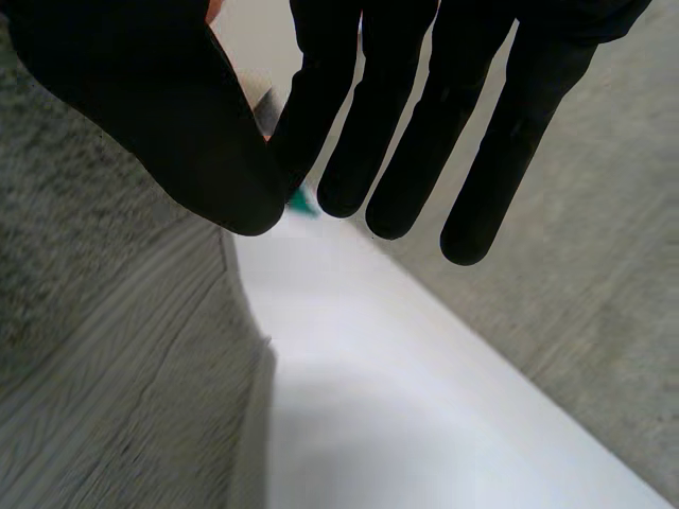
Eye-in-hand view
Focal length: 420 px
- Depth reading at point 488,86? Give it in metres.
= 0.58
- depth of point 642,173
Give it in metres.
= 0.44
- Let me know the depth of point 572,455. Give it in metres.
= 0.36
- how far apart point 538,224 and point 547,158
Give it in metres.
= 0.08
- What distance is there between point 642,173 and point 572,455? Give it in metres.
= 0.30
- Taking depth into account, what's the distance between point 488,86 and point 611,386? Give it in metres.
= 0.41
